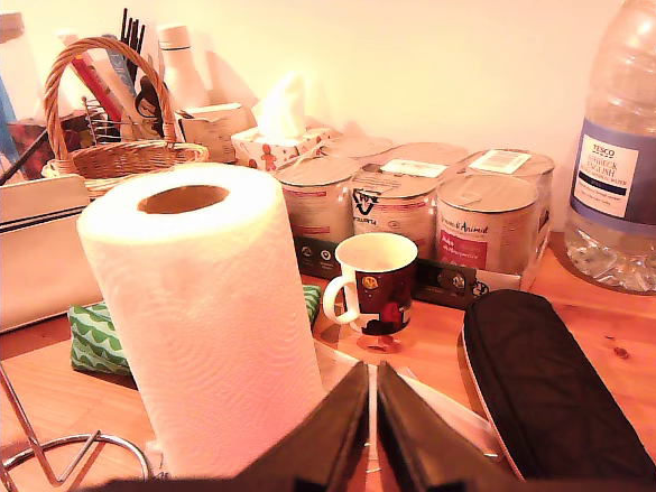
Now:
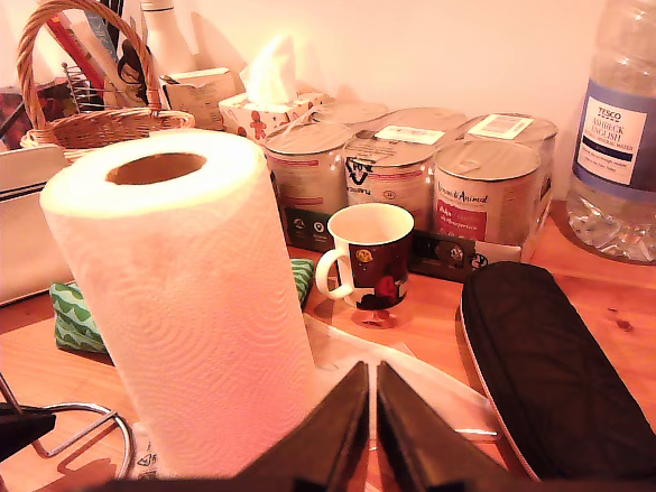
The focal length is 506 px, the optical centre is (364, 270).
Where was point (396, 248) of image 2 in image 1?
[400, 275]
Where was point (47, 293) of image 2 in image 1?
[65, 315]
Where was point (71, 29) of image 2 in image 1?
[92, 66]
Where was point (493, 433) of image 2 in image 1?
[494, 455]
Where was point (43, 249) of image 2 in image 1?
[61, 273]
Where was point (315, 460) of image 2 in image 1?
on the gripper
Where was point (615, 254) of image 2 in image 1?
[611, 284]
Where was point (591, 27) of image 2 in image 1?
[586, 69]
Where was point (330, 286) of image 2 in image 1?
[336, 311]
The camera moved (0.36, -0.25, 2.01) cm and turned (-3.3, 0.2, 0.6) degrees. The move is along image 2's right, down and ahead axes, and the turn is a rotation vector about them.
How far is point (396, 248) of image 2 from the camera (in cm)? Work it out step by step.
Match in image 1: (400, 275)
Lens distortion: small
With the camera's turn undone = (400, 275) rotated by (3.3, -0.2, -0.6) degrees = (398, 245)
Parallax in y = 245 - 248 = -3 px, too small to triangulate
Depth by eye: about 46.4 cm
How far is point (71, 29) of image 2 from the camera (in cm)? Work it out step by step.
Match in image 1: (92, 66)
Lens distortion: small
With the camera's turn undone = (92, 66) rotated by (3.3, -0.2, -0.6) degrees = (80, 34)
Parallax in x = 80 - 71 = 9 px, too small to triangulate
Depth by eye: about 73.0 cm
